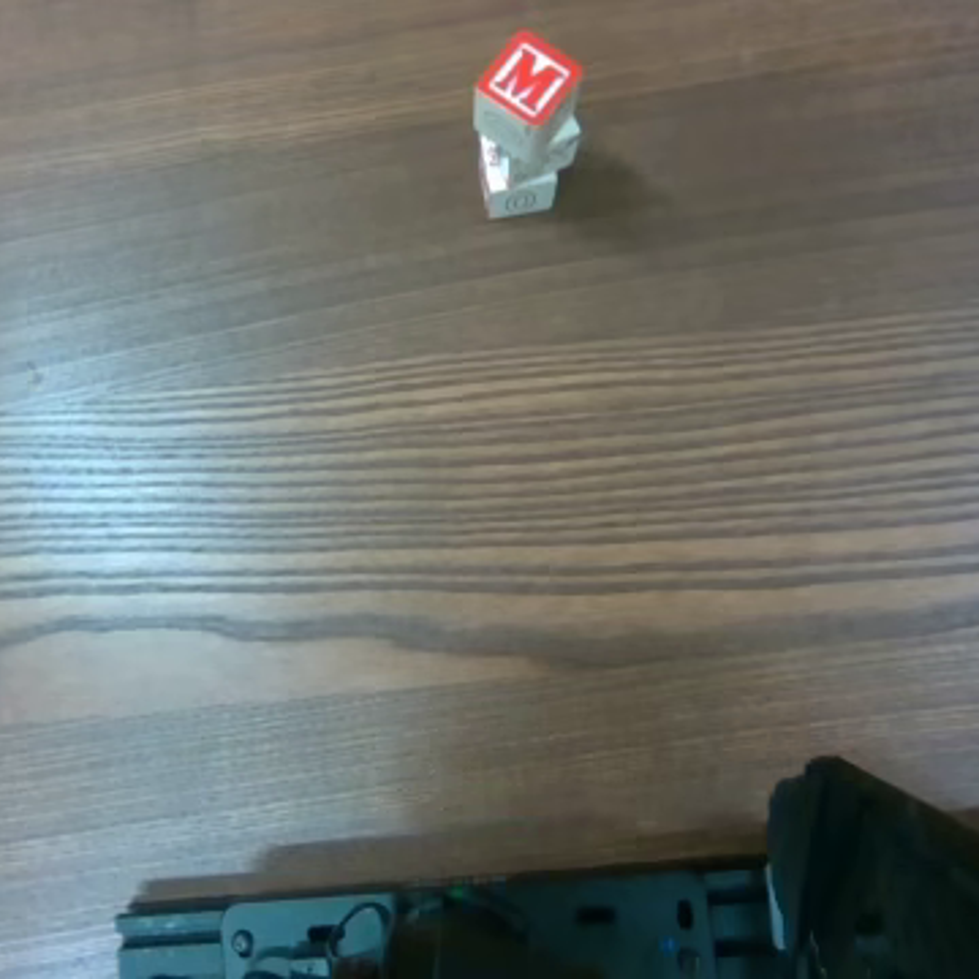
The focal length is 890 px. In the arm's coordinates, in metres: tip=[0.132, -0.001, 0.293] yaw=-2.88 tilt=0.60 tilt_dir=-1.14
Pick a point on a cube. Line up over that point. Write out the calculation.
Cube: at (528, 85)
Spot straight below the gripper: (453, 659)
Error right in the picture ≈ 0.033 m
Error up in the picture ≈ 0.217 m
Picture right, in the arm's axes = (cos(yaw), sin(yaw)) = (cos(-2.88), sin(-2.88)) = (-0.966, -0.259)
Picture up, in the arm's axes = (-sin(yaw), cos(yaw)) = (0.259, -0.966)
Move = error right × picture right + error up × picture up = 0.033 × (-0.966, -0.259) + 0.217 × (0.259, -0.966) = (0.024, -0.218) m
Goal = tip + move = (0.132, -0.001) + (0.024, -0.218) = (0.156, -0.219) m
Length of the move = √(0.024² + (-0.218)²) = 0.219 m
Lined up already (within 0.02 m)? 0.219 ≥ 0.02, so no
